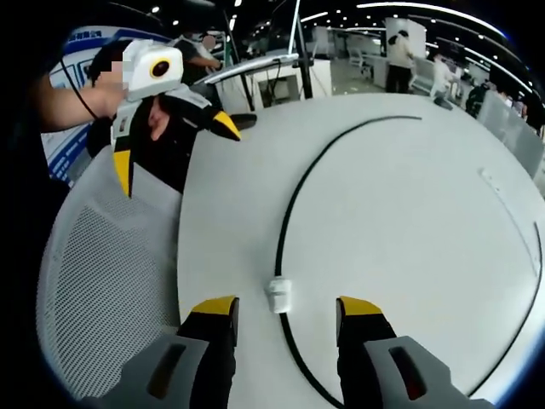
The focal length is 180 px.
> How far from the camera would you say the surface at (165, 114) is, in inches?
7.9 inches.
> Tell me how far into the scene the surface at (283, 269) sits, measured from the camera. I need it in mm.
174 millimetres.
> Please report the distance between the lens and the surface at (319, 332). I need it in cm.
13.0 centimetres.
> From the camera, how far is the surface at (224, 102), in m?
1.407 metres.
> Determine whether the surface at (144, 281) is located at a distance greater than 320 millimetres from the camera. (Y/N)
N.
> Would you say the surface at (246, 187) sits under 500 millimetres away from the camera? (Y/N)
Y.
